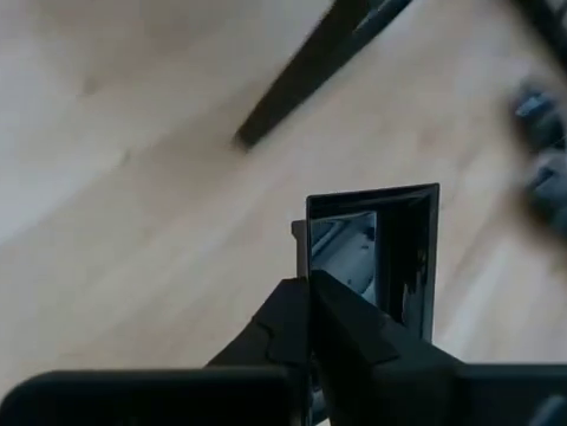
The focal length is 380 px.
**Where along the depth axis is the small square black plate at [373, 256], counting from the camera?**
Around 12.2 cm

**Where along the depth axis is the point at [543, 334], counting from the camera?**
Around 40.0 cm

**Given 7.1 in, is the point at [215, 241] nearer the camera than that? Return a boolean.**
False

